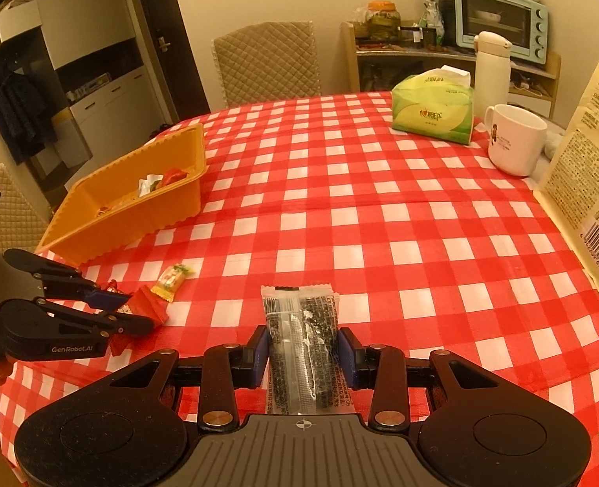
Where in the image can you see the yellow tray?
(127, 199)

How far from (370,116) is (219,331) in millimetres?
462

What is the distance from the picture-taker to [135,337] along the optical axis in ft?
0.81

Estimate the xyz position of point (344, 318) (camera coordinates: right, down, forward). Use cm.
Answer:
(3.7, 6.0, 23.2)

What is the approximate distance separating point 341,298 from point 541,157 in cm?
40.1

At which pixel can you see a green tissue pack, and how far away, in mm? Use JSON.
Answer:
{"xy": [432, 107], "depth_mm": 385}

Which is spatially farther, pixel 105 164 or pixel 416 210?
pixel 105 164

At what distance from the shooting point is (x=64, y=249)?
308mm

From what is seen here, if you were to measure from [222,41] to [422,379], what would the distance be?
1.33m

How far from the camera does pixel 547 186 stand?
0.27m

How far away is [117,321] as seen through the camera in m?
0.20

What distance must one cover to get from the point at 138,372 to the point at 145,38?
350.3 centimetres

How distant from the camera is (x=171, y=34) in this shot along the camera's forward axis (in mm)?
2337

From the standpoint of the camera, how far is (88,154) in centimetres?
185.8

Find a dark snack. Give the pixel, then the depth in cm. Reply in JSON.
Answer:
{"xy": [304, 345], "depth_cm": 13.2}

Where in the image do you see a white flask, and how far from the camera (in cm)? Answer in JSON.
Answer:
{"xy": [491, 66], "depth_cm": 36.1}

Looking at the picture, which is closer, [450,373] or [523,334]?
[450,373]

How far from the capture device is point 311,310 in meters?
0.14

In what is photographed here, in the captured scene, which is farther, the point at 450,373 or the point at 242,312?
the point at 242,312

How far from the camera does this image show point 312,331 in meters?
0.14

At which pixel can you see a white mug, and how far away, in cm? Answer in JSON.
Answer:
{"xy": [516, 138], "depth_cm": 29.1}

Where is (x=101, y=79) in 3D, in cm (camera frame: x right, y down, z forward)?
(-190.0, -161.5, 203.4)
